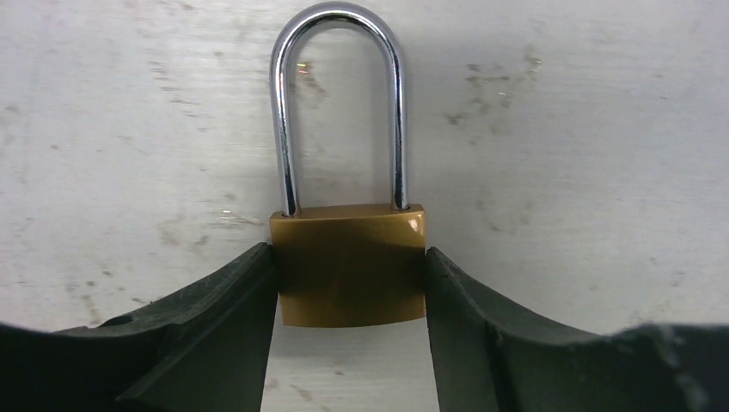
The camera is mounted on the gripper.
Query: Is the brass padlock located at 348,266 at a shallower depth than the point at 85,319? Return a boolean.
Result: true
